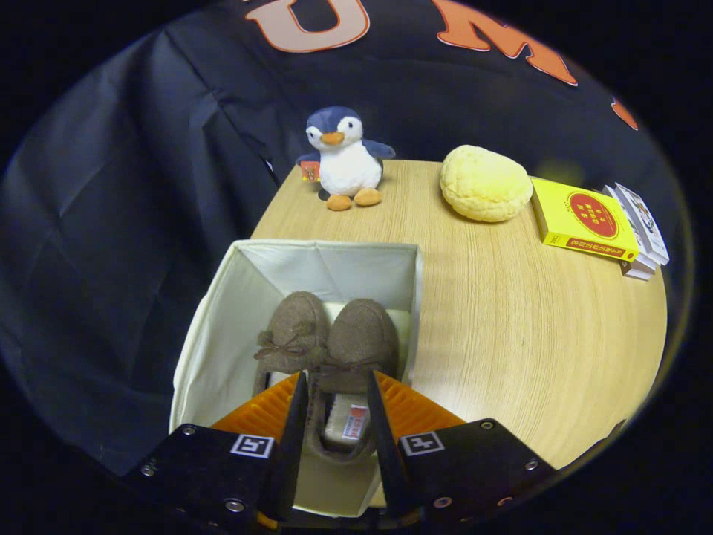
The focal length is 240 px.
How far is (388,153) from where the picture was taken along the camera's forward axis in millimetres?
390

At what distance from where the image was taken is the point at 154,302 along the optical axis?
0.49 meters

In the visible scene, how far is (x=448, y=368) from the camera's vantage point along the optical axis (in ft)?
0.93

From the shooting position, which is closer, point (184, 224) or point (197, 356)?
point (197, 356)

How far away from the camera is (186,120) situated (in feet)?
1.51

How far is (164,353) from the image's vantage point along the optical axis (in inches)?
19.14

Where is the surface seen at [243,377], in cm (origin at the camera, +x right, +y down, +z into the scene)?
(-13.3, 15.1, 24.3)

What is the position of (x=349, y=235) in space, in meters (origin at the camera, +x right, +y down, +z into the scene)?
(-0.012, -0.066, 0.438)

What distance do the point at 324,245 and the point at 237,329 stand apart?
14.7 cm

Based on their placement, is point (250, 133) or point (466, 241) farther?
point (250, 133)

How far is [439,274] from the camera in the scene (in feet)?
1.20

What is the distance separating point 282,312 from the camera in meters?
0.29

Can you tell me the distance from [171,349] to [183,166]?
25.29 inches

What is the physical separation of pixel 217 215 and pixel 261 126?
383mm

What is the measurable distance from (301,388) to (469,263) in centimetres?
33.9

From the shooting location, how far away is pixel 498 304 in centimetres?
32.0

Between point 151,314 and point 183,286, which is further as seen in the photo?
point 183,286
